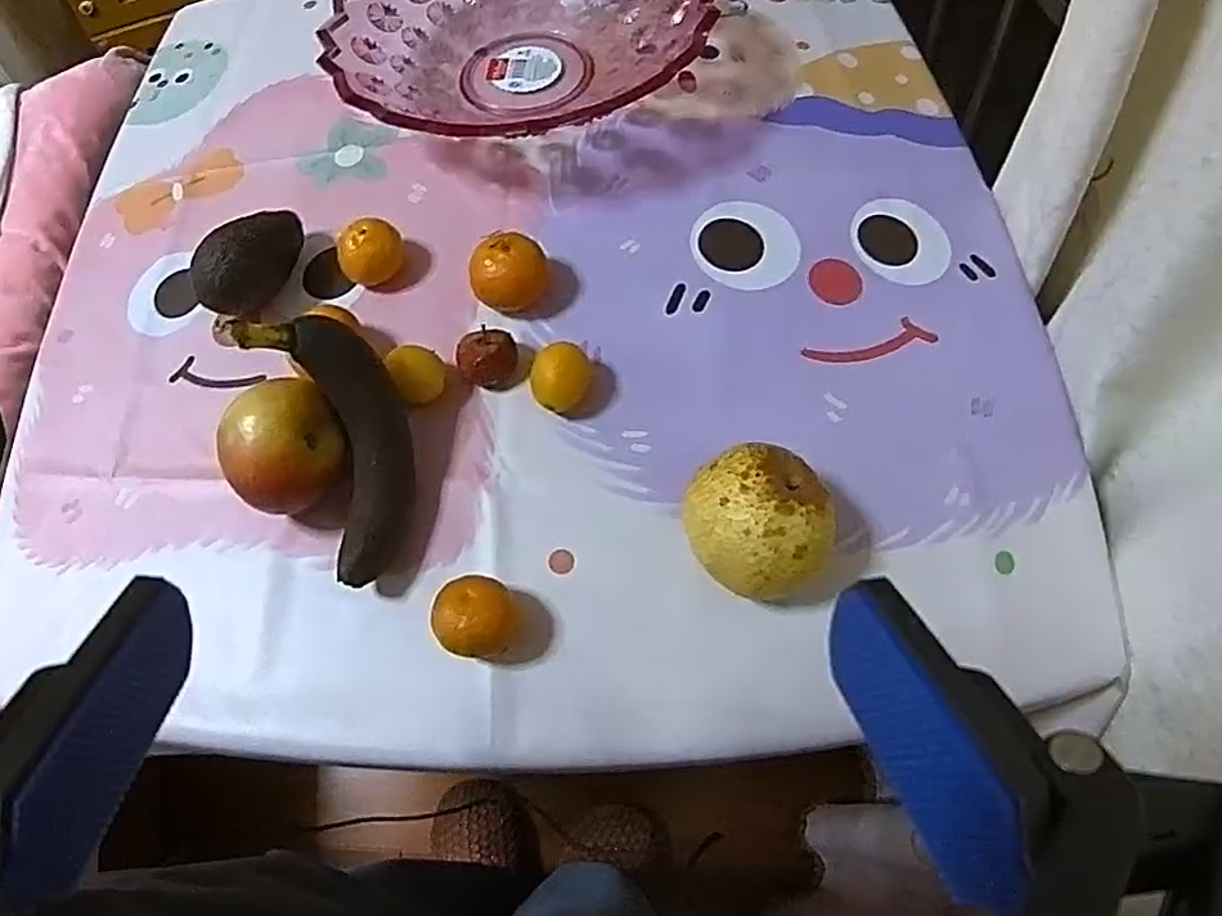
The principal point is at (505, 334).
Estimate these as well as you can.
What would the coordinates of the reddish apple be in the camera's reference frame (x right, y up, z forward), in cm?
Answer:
(-11.2, -3.8, 36.4)
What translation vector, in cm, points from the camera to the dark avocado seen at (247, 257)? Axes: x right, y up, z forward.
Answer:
(-15.4, 5.8, 44.1)
